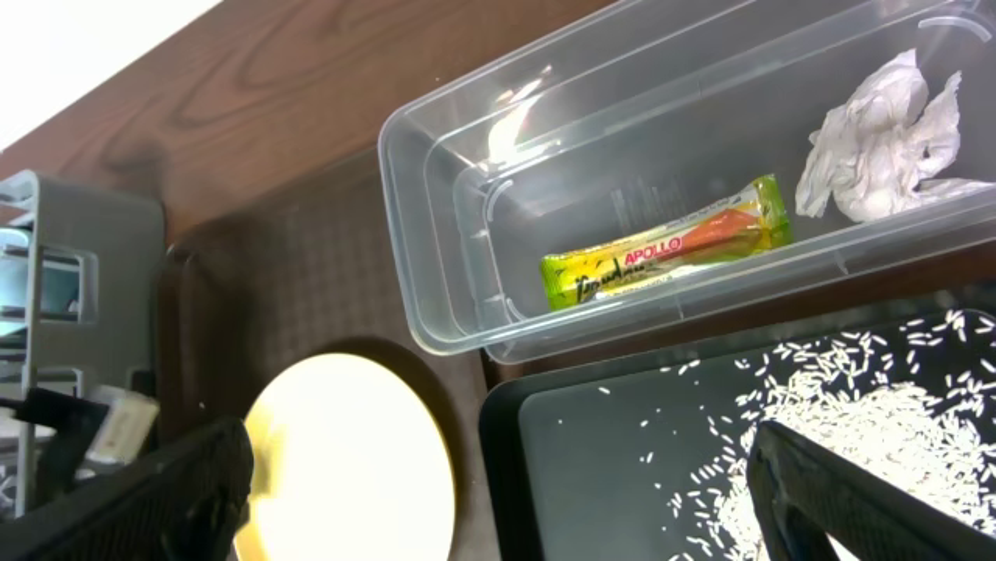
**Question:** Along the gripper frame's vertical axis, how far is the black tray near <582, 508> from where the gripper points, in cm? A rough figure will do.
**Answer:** Down: 17 cm.

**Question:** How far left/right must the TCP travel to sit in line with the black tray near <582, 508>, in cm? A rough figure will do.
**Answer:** Right: 5 cm.

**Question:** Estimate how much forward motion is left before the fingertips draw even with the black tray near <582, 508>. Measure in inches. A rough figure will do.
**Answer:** 5 in.

